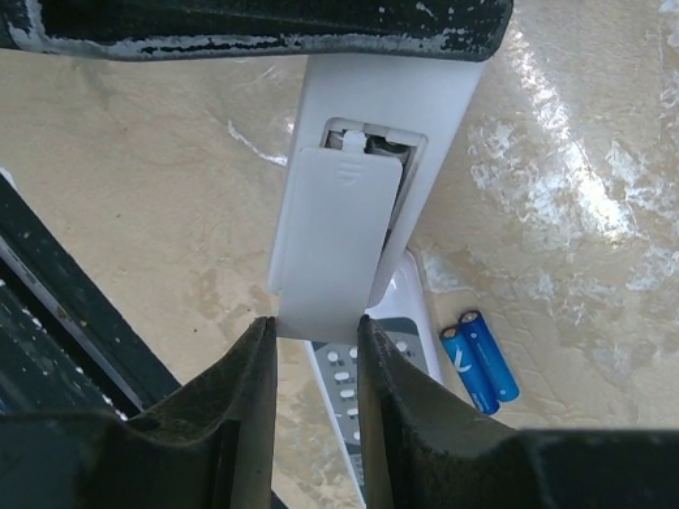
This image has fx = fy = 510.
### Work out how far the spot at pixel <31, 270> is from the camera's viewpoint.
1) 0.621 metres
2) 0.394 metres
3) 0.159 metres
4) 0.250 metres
4) 0.250 metres

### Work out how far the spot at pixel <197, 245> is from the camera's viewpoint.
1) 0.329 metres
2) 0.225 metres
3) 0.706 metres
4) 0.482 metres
2) 0.225 metres

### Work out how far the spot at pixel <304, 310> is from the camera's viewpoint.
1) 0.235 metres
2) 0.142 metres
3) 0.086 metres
2) 0.142 metres

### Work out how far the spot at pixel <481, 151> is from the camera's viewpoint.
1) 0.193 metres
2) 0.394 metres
1) 0.193 metres

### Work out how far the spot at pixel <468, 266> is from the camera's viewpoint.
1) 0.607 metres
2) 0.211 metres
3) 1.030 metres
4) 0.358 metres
2) 0.211 metres

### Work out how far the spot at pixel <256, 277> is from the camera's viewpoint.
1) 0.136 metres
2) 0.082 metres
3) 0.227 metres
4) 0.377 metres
3) 0.227 metres

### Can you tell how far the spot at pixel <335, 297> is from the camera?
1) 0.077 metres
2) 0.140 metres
2) 0.140 metres

